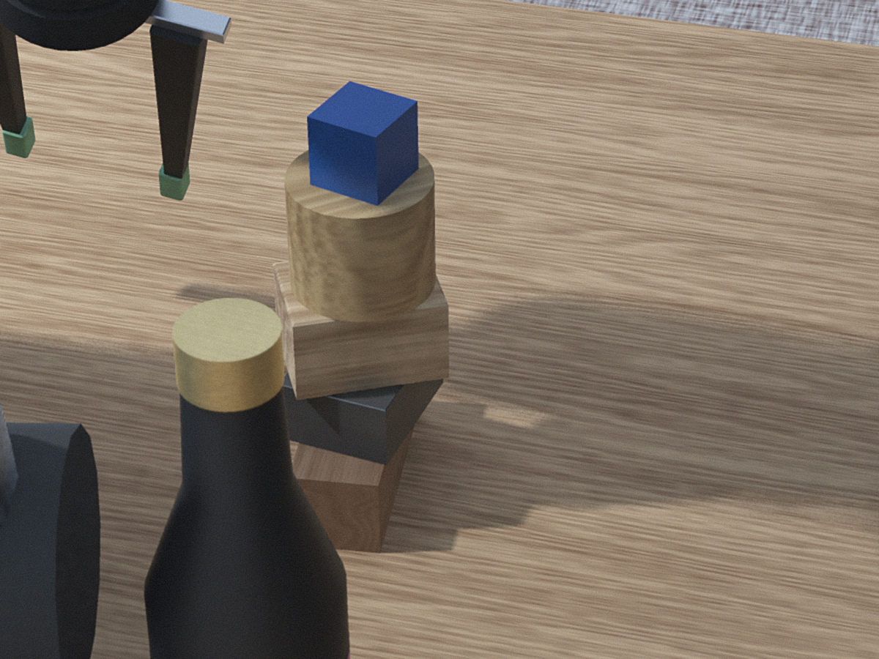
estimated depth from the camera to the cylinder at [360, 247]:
91.3 centimetres.
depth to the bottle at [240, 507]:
71.4 centimetres.
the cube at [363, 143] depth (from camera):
89.9 centimetres.
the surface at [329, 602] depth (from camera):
73.9 centimetres.
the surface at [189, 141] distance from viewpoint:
101.1 centimetres.
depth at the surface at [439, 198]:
117.4 centimetres.
